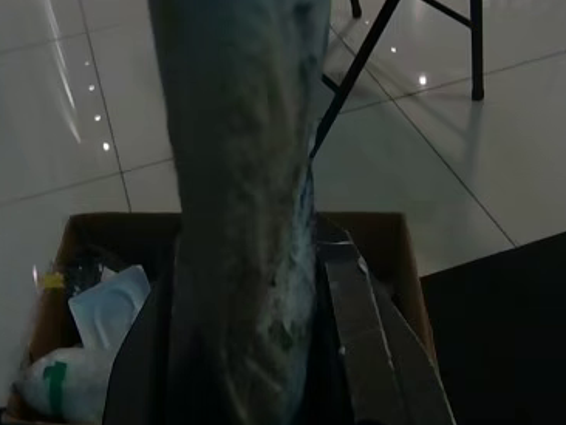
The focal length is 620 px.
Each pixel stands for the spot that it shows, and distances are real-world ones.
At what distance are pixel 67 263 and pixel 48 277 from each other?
0.100ft

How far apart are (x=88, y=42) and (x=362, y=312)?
1.378 m

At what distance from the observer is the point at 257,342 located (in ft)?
0.208

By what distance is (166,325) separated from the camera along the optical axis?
74mm

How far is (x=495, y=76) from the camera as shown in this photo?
119.4 cm

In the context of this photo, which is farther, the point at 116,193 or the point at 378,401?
the point at 116,193

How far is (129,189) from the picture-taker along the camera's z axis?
1008 mm

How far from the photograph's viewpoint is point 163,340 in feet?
0.236

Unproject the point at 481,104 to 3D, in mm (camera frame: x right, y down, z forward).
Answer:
(358, -198, 1140)

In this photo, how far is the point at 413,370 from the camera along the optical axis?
0.072 metres

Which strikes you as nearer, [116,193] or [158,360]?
[158,360]

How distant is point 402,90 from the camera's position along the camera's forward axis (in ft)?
3.851

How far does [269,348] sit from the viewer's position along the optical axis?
0.210 feet

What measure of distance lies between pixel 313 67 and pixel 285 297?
2.4cm

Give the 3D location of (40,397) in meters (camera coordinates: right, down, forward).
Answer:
(-0.235, 0.180, 0.578)

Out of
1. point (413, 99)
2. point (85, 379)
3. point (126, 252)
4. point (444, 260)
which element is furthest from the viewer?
point (413, 99)

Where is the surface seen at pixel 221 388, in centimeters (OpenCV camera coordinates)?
(-0.7, 1.9, 6.5)

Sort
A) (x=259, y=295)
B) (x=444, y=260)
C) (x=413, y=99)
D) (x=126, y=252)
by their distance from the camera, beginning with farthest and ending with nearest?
1. (x=413, y=99)
2. (x=444, y=260)
3. (x=126, y=252)
4. (x=259, y=295)

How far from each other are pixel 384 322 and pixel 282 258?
0.020 metres

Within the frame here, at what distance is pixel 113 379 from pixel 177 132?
0.098 ft

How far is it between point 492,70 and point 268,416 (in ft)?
4.078

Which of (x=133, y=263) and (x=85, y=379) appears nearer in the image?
(x=85, y=379)

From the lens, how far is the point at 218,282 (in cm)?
6.1
